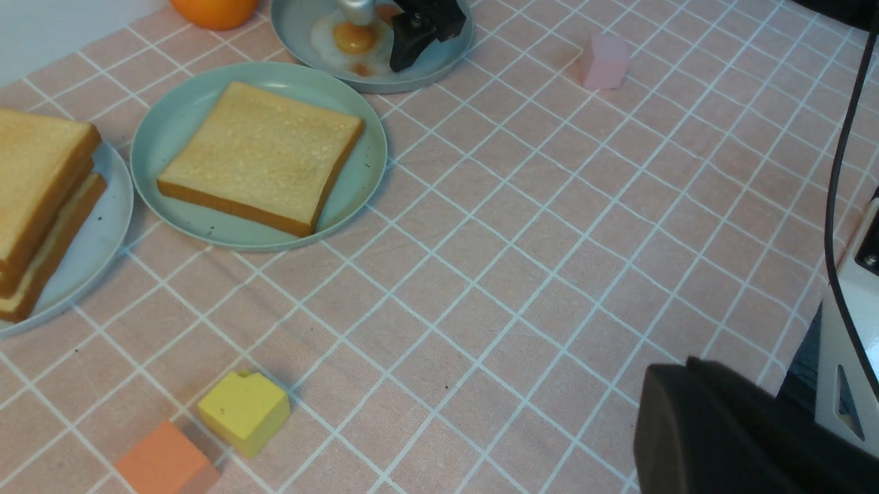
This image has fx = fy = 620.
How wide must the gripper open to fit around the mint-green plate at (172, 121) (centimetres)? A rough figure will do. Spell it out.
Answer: Nineteen centimetres.
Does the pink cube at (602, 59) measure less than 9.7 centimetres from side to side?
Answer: Yes.
